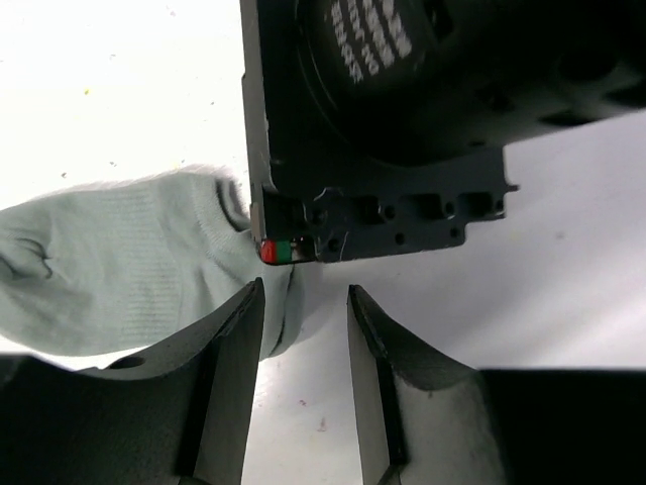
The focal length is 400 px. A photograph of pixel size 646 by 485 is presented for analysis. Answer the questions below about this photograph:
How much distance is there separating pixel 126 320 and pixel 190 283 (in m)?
0.04

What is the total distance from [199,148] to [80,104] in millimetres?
66

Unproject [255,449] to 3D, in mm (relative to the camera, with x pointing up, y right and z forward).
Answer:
(-102, -33, 196)

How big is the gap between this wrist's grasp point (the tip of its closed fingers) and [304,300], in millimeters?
45

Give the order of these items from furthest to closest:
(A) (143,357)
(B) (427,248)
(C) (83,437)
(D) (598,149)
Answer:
1. (D) (598,149)
2. (B) (427,248)
3. (A) (143,357)
4. (C) (83,437)

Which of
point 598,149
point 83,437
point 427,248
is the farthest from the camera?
point 598,149

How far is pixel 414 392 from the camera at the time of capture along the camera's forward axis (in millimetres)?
46

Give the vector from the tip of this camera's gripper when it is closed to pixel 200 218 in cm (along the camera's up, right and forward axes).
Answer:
(3.1, -5.4, 4.6)

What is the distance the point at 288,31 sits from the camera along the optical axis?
0.08m

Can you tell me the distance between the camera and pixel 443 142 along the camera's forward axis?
0.08m

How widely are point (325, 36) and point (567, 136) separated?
161 millimetres

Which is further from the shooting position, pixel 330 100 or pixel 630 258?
pixel 630 258

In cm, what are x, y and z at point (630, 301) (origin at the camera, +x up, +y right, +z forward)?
(-2.7, 14.7, 18.6)

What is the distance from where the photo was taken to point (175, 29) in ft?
0.64

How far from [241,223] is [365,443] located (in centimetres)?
12.9

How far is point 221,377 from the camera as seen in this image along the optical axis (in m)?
0.09

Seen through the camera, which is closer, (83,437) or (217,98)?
(83,437)

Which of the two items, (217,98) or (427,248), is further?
(217,98)

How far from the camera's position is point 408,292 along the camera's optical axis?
0.627 ft

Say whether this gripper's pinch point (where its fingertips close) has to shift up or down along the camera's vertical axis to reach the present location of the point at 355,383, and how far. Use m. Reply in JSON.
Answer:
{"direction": "down", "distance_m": 0.023}

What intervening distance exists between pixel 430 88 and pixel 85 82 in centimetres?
20.0

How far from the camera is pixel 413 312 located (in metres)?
0.19

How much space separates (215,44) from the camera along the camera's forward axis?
7.64 inches

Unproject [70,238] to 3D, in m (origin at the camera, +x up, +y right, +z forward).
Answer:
(0.003, -0.128, 0.199)

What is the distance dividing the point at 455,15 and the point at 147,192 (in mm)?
178

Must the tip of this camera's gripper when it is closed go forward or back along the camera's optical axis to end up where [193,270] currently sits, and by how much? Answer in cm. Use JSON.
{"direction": "forward", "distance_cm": 4.7}

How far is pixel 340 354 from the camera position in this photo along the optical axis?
0.634ft
